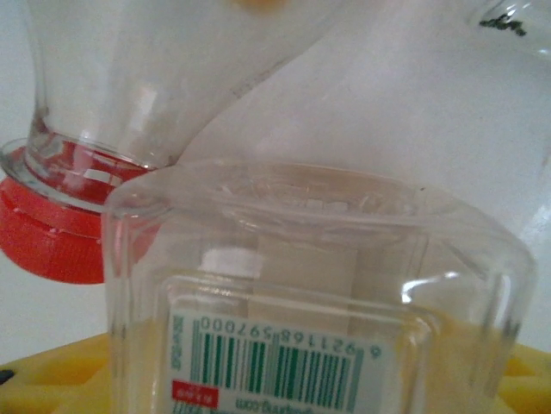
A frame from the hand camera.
Tell me the distance from the camera to point (198, 128). Give it in cm.
=> 9.2 cm
Camera-to-point (315, 222) range (cm)?
=> 9.1 cm
Find the depth of point (438, 86). Give it in cm.
=> 7.9 cm
what depth is point (481, 235) at
Give it in cm.
=> 8.5 cm
